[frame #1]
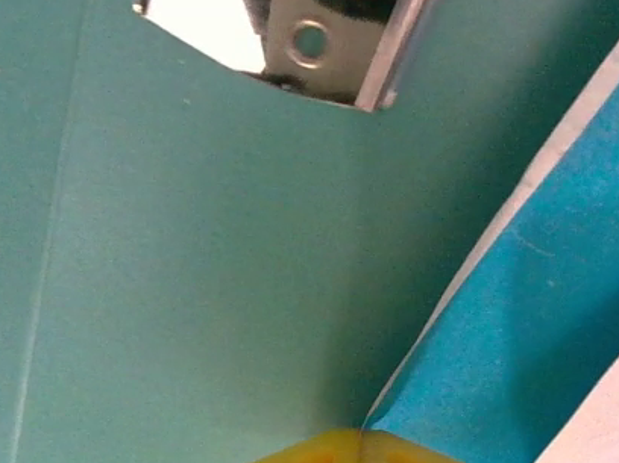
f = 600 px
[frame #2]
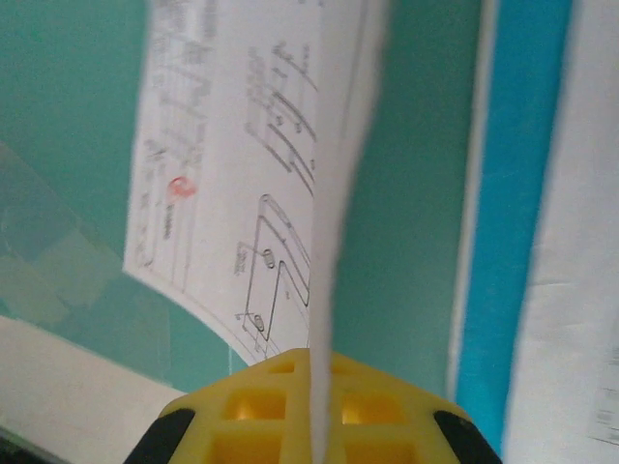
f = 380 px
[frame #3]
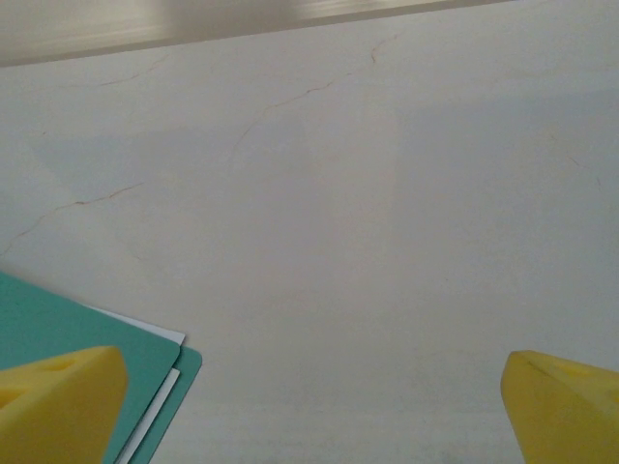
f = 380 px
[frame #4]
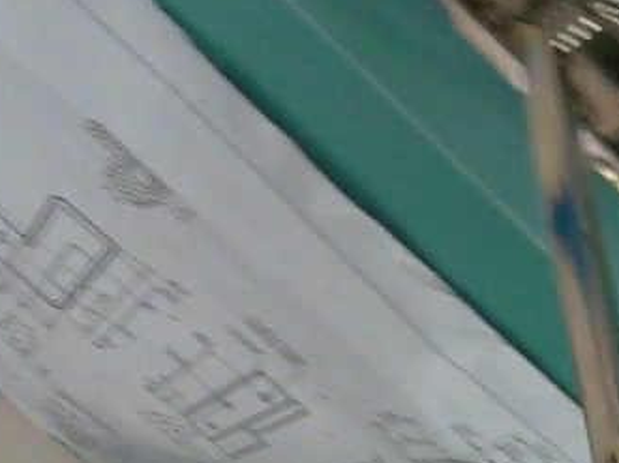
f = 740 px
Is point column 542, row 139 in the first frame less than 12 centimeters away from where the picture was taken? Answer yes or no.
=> Yes.
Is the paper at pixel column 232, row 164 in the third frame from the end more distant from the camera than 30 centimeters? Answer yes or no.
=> No.
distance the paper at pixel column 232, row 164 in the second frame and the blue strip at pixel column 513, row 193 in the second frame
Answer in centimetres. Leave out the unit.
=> 12.1
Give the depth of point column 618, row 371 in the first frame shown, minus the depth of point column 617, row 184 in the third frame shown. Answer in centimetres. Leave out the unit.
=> -10.7
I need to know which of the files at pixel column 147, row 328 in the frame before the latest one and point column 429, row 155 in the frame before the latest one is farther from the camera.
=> point column 429, row 155 in the frame before the latest one
